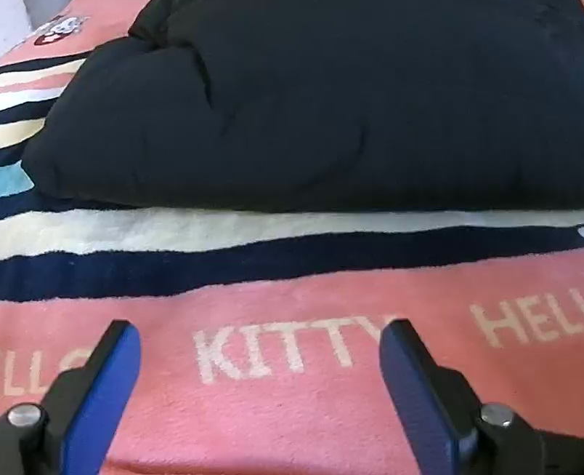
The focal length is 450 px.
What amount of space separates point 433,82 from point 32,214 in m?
0.284

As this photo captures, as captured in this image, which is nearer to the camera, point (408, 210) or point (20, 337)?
point (20, 337)

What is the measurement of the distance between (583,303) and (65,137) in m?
0.311

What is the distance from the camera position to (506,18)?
254mm

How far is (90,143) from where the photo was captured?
0.753 feet

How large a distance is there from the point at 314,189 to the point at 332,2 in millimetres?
119

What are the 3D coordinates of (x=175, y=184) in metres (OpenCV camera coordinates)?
(-0.065, -0.029, 0.242)

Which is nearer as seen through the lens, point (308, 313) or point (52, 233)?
point (308, 313)

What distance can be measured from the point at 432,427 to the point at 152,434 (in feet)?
0.463

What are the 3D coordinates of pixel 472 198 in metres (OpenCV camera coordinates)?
(0.115, -0.023, 0.268)

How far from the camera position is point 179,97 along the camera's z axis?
9.10 inches

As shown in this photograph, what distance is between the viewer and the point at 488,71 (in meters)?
0.239

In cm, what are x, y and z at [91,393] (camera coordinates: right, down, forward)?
(-4.0, 3.2, 8.1)

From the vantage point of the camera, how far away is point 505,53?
0.792 ft

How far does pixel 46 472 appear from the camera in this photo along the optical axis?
61mm

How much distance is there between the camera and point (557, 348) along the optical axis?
19.3 centimetres

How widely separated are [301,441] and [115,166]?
6.80 inches

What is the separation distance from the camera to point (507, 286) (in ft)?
0.736

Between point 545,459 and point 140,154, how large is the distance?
0.229m

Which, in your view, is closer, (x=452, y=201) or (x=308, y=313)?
(x=308, y=313)

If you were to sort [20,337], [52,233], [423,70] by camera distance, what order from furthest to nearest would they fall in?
[52,233] → [423,70] → [20,337]

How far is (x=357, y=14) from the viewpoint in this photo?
0.243m

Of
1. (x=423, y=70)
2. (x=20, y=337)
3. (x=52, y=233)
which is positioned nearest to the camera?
(x=20, y=337)
